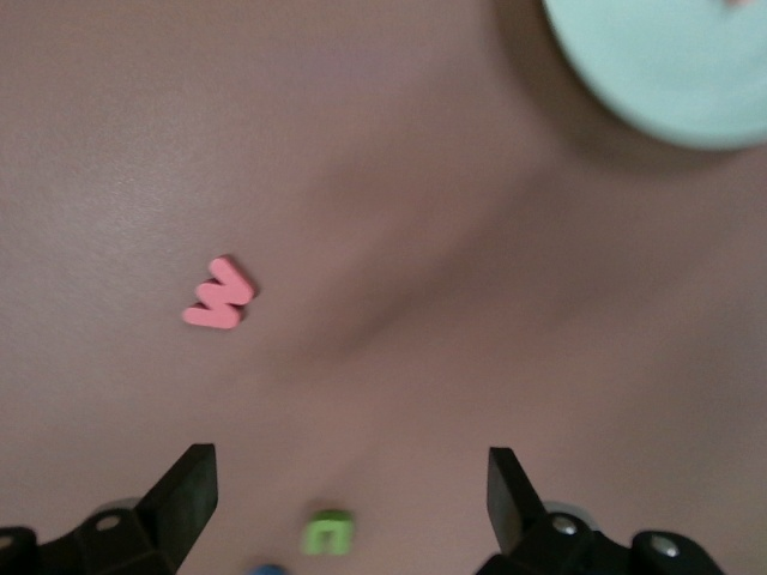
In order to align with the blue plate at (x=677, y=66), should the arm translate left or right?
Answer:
right
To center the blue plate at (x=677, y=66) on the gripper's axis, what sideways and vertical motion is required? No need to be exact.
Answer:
right by 15 centimetres and up by 16 centimetres
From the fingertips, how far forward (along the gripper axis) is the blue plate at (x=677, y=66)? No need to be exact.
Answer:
8 centimetres
